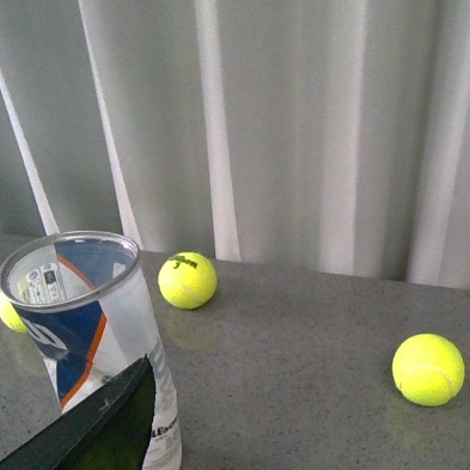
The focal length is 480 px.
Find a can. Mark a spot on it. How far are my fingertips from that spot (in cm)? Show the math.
Where the fingertips would meet: pixel (344, 374), depth ≈ 10.0 cm
Can: pixel (103, 345), depth ≈ 27.7 cm
Ahead = object depth - fingertip depth = 27.7 - 10.0 = 17.7 cm
Right of the fingertips ≈ -12.7 cm
Down from the fingertips ≈ 2.3 cm
Distance = √(ahead² + right² + down²) = √(17.7² + (-12.7)² + 2.3²) = 21.9 cm
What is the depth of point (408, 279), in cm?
68.1
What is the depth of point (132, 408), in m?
0.088
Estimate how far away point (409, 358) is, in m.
0.445
